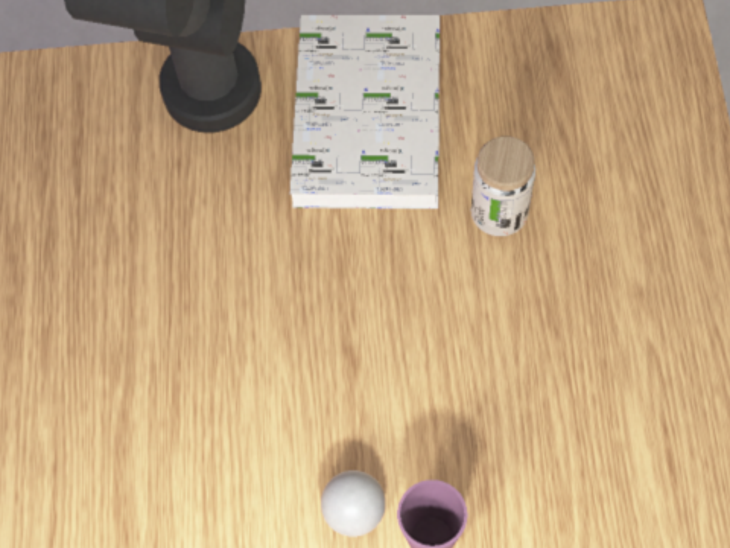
When the jar at (502, 186) and the point at (304, 20) are compared by camera distance, the farther is the point at (304, 20).
distance from the book at (367, 113) to the ball at (353, 503) is roughly 0.47 m
The point at (0, 294) sits 1.44 m from the camera.
The distance from the jar at (502, 186) to the cup at (432, 518) is 0.35 m.
The point at (304, 20) and the point at (266, 20) are 0.82 m apart.
The cup at (432, 518) sits 1.30 m from the camera.
The segment joining the point at (19, 516) and the point at (373, 131) has a length of 0.58 m.
From the lens, the book at (367, 113) is about 1.48 m away.
